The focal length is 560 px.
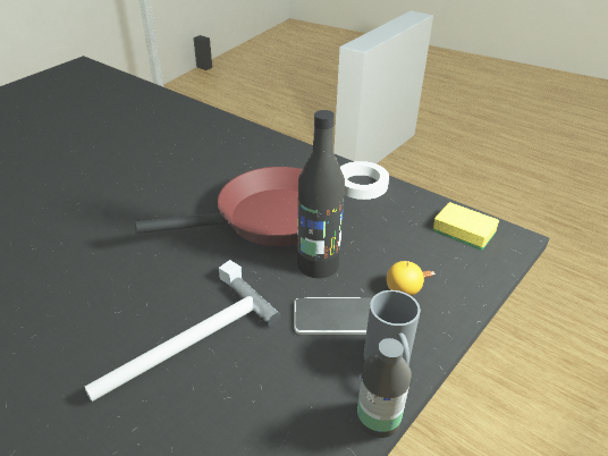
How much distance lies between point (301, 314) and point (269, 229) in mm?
240

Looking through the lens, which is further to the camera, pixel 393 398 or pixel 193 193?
pixel 193 193

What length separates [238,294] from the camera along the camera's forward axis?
3.099ft

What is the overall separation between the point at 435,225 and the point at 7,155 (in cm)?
102.4

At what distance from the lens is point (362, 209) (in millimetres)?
1169

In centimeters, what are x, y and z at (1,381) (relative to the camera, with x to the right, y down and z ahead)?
(-46.0, 23.4, 80.8)

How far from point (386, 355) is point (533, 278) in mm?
1771

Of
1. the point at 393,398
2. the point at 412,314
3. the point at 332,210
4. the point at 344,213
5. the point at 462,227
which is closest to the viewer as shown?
the point at 393,398

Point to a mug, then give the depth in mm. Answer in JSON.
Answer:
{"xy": [391, 312], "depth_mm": 851}

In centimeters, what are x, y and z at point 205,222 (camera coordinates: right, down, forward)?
(-18.8, -1.0, 105.9)

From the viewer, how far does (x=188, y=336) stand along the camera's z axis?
0.858 meters

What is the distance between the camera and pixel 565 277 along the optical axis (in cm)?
226.6

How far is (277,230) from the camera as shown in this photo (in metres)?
1.102

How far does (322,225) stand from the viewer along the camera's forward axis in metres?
0.928

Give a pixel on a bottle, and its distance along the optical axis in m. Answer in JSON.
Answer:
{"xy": [320, 203], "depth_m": 0.901}

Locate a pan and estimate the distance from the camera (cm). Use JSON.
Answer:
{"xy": [250, 208], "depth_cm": 116.1}

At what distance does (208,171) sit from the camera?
4.192 feet

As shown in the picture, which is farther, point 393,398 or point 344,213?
point 344,213

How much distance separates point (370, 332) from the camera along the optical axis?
32.04 inches

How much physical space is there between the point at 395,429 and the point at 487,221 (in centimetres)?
48.8

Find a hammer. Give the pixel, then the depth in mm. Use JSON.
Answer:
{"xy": [187, 338], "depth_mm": 856}
